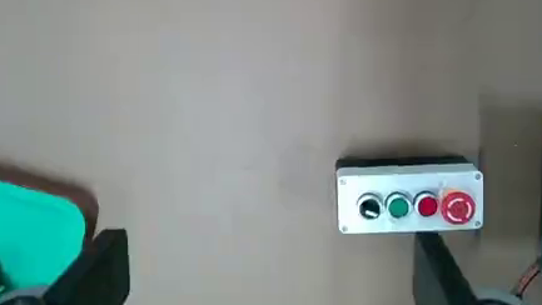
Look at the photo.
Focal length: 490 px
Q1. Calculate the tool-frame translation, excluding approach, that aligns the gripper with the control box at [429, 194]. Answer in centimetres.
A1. 15.1 cm right; 12.9 cm down

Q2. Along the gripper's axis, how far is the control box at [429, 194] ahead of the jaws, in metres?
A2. 0.392 m

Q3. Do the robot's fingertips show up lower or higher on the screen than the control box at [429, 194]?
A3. lower

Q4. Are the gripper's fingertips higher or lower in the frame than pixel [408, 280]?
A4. higher

